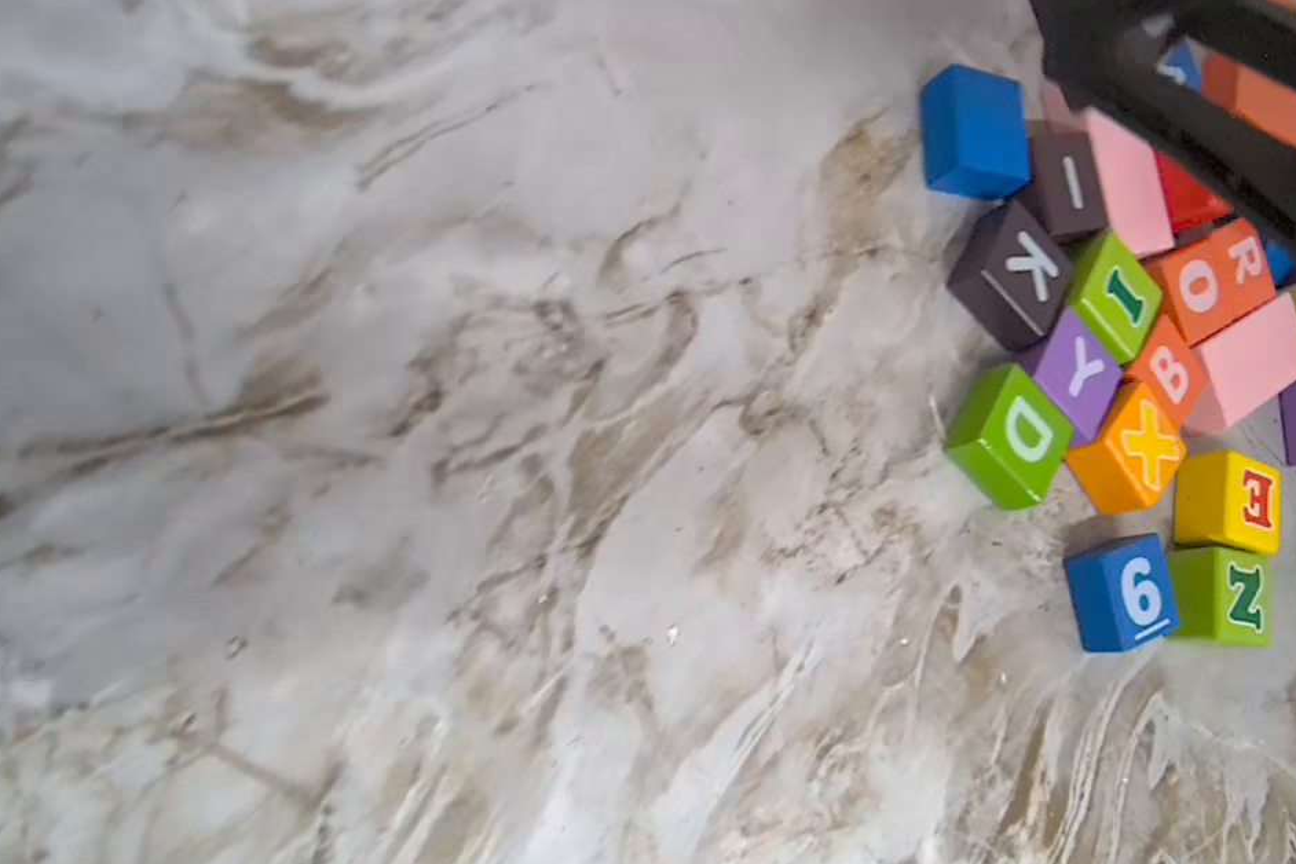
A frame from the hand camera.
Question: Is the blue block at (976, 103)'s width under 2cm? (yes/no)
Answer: no

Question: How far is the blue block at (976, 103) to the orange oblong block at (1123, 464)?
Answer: about 11.1cm

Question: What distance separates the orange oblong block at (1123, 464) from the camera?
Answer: about 28.7cm

